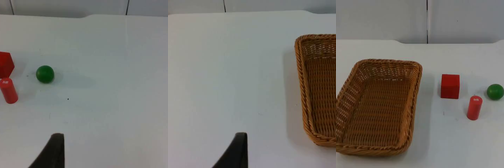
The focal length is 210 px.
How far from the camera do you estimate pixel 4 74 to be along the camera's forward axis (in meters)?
0.522

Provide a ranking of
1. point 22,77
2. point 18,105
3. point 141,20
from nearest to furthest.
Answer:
point 18,105
point 22,77
point 141,20

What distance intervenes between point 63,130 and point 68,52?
0.839 feet

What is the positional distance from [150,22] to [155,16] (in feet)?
0.129

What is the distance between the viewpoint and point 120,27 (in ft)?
2.297

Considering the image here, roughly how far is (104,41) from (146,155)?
36.0 cm

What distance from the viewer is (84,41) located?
2.129 ft

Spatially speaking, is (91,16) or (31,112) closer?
(31,112)

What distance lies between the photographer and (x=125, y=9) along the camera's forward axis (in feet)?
2.405

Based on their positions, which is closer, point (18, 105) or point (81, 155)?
point (81, 155)

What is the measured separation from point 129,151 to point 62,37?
1.318 feet

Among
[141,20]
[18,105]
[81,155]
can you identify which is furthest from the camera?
[141,20]

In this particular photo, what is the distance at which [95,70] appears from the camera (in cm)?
56.3

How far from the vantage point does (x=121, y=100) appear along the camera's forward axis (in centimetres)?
49.5

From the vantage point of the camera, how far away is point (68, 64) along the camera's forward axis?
0.577m

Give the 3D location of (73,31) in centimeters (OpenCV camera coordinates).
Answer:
(-3.2, -16.9, 68.4)

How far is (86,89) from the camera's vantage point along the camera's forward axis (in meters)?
0.516

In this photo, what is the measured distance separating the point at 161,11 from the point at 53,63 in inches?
16.29

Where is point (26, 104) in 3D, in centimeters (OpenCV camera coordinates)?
(-13.2, 4.7, 48.3)

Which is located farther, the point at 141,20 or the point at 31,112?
the point at 141,20

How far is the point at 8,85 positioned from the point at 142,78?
1.053 feet

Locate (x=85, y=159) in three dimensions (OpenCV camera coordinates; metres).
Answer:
(0.004, 0.141, 0.398)

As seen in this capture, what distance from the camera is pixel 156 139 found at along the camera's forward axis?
43.0 centimetres
